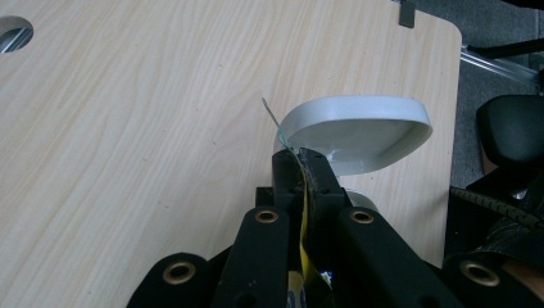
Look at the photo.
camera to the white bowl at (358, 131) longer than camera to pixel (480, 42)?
No
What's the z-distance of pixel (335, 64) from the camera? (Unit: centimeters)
34.2cm
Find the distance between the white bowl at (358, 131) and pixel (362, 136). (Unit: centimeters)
0.8cm
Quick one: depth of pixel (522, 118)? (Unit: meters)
0.315m
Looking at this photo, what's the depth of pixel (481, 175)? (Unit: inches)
41.4in
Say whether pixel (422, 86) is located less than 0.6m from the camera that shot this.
Yes
